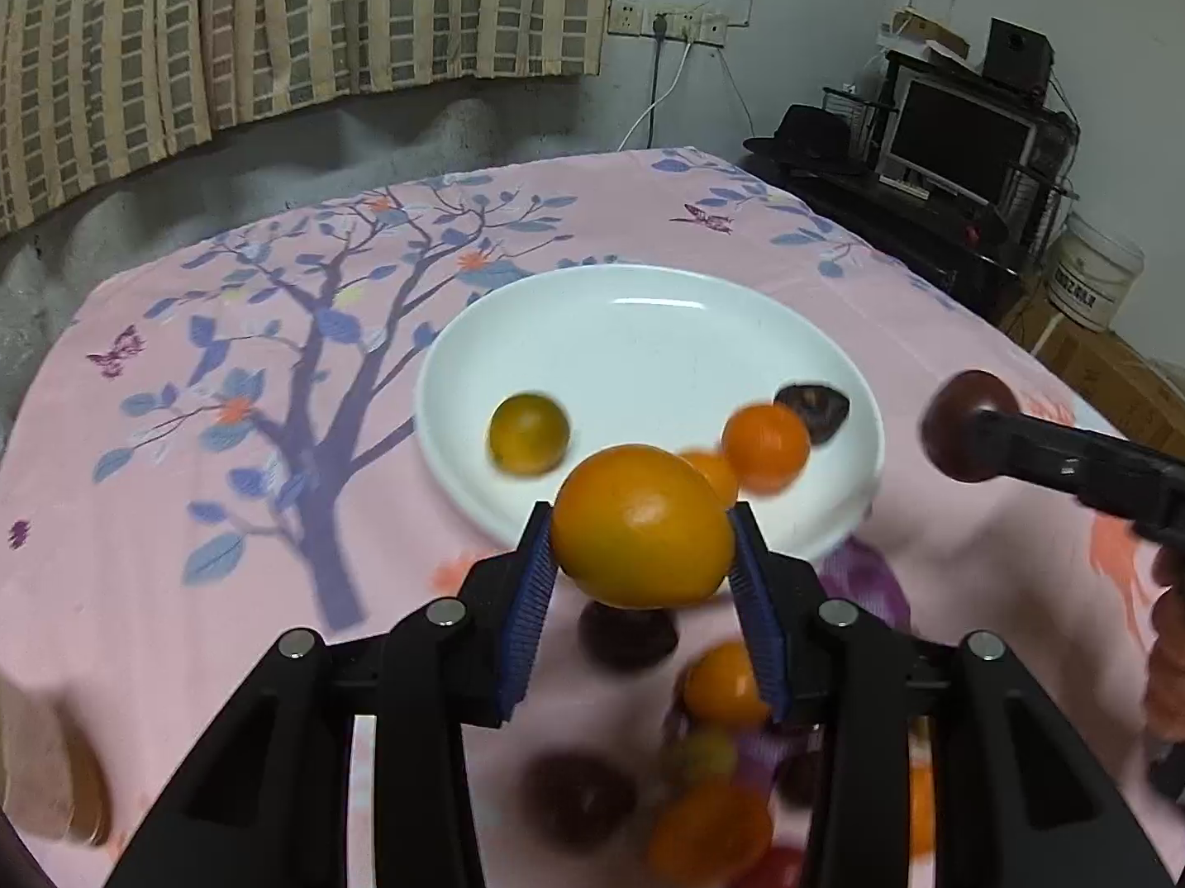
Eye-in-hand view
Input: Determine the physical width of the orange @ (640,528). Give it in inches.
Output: 1.5 in
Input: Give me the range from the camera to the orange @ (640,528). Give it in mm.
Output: 100 mm
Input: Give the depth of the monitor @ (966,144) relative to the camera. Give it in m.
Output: 1.095 m
